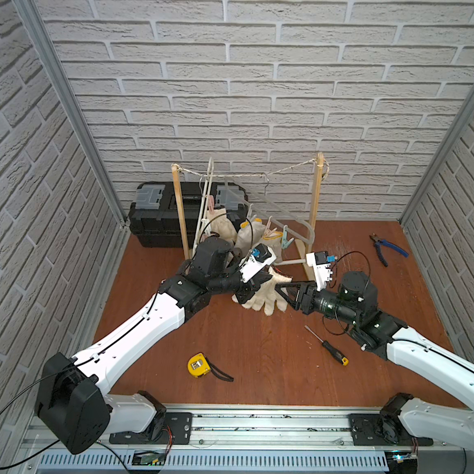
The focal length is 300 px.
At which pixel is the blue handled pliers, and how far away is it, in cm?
(378, 242), 114.7 cm
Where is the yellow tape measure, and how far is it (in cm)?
(198, 364), 83.3 cm
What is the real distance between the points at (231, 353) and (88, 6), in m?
0.977
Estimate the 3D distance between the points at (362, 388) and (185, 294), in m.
0.595
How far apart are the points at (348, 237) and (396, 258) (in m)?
0.192
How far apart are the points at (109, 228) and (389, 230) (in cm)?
113.6
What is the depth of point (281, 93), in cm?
87.9
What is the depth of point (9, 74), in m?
0.672
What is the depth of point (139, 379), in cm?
83.3
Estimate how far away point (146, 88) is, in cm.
86.5
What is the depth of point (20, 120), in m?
0.705
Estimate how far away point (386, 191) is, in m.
1.163
